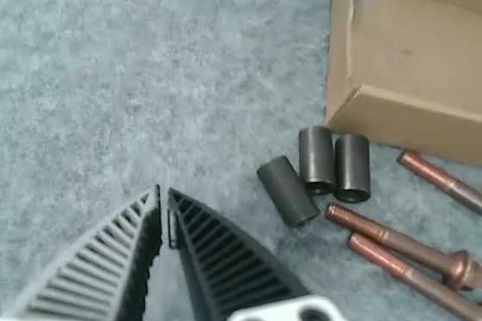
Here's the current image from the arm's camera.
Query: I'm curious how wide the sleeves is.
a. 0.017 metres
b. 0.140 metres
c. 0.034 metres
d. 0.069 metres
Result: a. 0.017 metres
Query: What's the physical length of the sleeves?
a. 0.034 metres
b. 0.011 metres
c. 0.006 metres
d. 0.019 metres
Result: a. 0.034 metres
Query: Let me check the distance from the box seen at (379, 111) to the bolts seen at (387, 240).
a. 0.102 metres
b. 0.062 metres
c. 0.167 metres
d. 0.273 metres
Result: b. 0.062 metres
